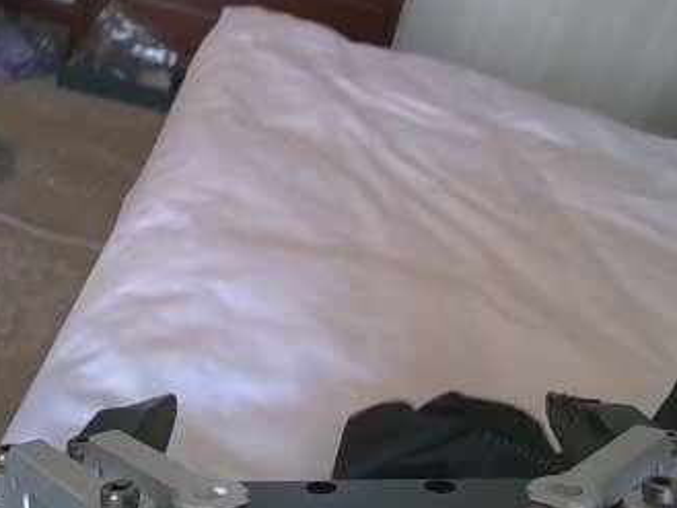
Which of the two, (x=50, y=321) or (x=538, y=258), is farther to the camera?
(x=50, y=321)

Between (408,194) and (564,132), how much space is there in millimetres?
591

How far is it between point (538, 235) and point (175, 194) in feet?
1.350

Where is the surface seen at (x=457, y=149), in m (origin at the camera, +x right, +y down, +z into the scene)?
(0.168, -0.148, 1.143)

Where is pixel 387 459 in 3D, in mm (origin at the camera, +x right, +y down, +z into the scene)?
(25, 106, 422)

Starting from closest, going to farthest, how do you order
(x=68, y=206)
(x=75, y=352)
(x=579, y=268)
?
(x=75, y=352) → (x=579, y=268) → (x=68, y=206)

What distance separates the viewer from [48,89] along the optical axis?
264.7 cm

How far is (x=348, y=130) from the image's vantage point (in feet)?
3.564

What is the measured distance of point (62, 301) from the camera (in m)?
1.635

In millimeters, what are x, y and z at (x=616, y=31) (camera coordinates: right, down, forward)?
(1216, -975, 3540)

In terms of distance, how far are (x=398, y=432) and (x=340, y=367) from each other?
15.7 cm

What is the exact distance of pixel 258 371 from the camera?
0.559m

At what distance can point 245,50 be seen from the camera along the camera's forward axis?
1292 millimetres

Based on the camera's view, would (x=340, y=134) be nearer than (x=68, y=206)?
Yes

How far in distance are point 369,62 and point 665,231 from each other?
0.636 m

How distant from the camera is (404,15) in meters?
3.460

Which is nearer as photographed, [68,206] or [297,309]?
[297,309]

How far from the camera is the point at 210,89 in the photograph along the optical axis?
1.091 m

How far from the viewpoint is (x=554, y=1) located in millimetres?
3467

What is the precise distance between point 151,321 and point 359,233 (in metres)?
0.269

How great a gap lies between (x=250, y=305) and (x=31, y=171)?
5.471 ft

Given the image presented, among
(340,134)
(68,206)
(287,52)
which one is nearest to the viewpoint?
(340,134)

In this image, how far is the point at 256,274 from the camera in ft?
2.184
